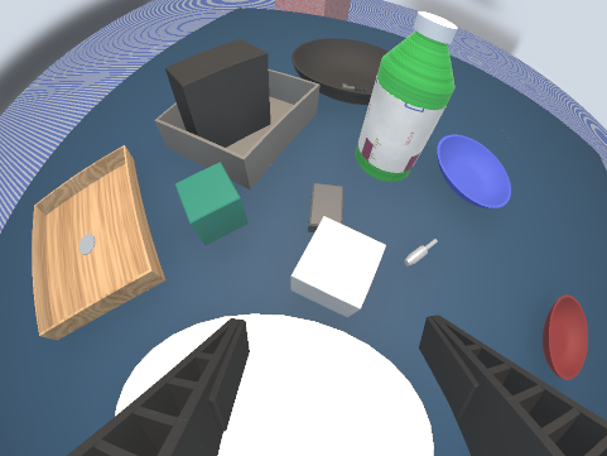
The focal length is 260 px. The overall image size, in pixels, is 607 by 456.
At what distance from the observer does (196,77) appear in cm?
17.3

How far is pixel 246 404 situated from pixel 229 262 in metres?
0.112

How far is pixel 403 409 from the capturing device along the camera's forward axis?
0.463ft

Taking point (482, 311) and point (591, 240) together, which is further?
point (591, 240)

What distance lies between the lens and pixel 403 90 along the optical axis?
0.524 ft

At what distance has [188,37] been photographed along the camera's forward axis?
0.412 meters

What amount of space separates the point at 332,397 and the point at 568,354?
0.274 m

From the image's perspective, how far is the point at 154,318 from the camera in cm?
17.8

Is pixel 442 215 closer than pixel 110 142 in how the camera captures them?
Yes

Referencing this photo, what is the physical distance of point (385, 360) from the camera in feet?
0.508

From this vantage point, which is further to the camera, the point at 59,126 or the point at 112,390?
the point at 59,126

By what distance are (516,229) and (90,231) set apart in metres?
0.466

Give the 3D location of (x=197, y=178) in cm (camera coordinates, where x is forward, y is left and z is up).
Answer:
(19.0, 8.3, 3.8)

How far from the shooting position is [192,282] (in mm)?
194

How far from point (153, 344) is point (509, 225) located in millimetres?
372

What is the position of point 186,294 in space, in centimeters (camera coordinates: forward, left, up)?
(18.9, 9.4, -5.3)

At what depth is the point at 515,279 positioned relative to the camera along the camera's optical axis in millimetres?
204
